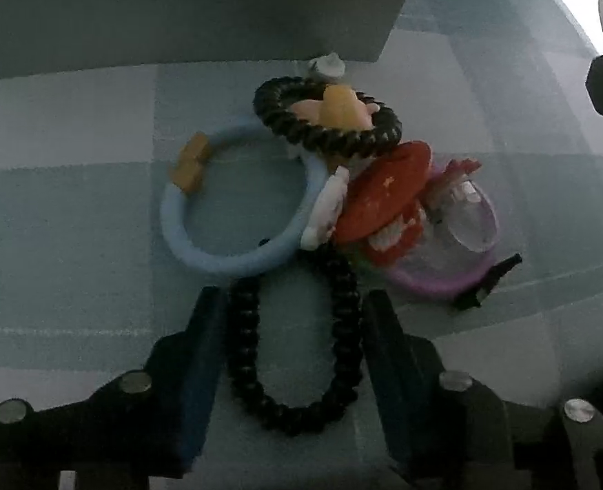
The spot at [466, 63] and the tablecloth at [32, 212]: which one is nearer to the camera?
=> the tablecloth at [32, 212]
Estimate the camera's range to the spot at [301, 2].
=> around 143 mm
From this vantage point, how far off is the box at [183, 5]?
=> around 133 mm
Find the depth of the spot at [117, 145].
=> around 141 mm
how far apart the box at [183, 5] and the tablecloth at [32, 212]
=> around 93 mm
